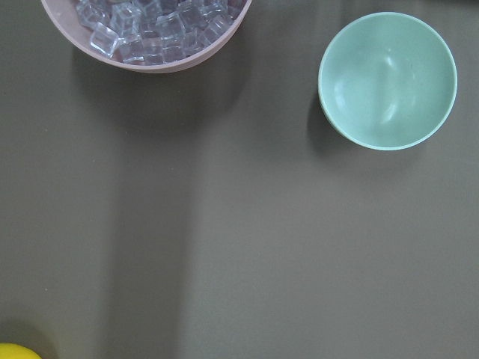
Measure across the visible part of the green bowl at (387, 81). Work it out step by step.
Physical size ≈ 13.5 cm
Edges: (318, 81), (456, 81)
Size in pixels = 456 − 318 = 138 px
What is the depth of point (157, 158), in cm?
39.6
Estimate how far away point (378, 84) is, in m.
0.388
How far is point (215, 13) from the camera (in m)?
0.333
